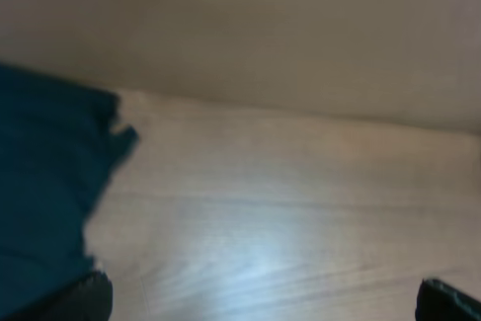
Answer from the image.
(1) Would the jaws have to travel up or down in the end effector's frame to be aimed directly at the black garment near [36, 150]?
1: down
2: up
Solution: 1
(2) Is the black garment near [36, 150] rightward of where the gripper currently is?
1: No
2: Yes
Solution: 1
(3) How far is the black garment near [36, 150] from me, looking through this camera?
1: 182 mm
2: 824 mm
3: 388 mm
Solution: 3
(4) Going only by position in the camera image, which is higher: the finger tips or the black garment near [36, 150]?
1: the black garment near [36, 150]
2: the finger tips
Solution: 1
